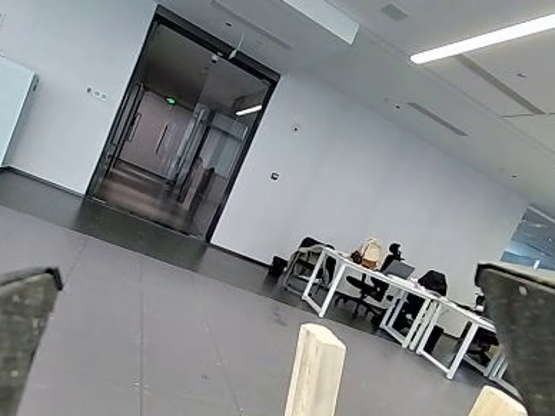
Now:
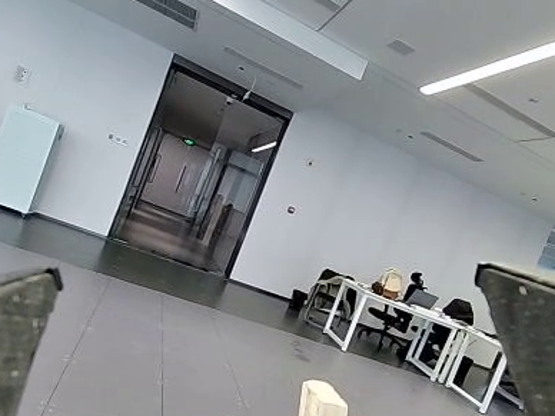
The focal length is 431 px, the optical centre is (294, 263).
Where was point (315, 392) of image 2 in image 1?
[314, 333]
